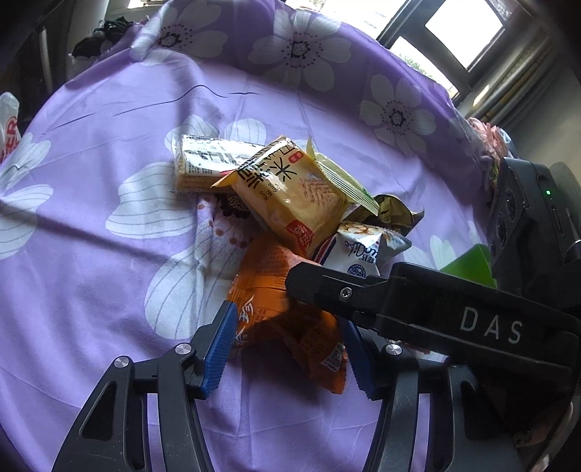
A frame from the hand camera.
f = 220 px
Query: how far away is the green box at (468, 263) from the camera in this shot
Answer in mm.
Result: 204 mm
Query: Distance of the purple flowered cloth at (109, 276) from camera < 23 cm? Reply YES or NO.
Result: YES
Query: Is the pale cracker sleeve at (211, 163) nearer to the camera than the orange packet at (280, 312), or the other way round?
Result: The orange packet
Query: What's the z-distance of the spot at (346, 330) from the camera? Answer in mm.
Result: 96 mm
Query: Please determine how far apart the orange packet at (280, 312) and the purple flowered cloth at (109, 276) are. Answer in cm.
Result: 10.9 cm
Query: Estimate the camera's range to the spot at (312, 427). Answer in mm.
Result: 107 mm
